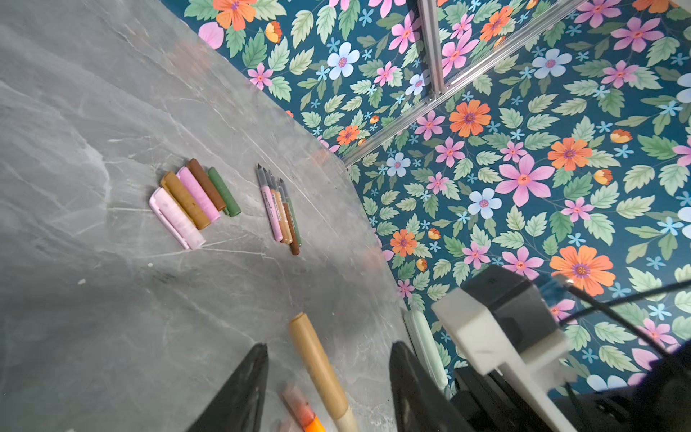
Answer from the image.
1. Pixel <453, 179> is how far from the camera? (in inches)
Close to 31.3 in.
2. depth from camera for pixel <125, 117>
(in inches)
8.9 in.
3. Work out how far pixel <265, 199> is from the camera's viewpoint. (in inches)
Roughly 13.8 in.
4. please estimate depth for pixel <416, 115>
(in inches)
Close to 34.0 in.
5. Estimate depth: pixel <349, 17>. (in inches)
It's roughly 20.9 in from the lens.
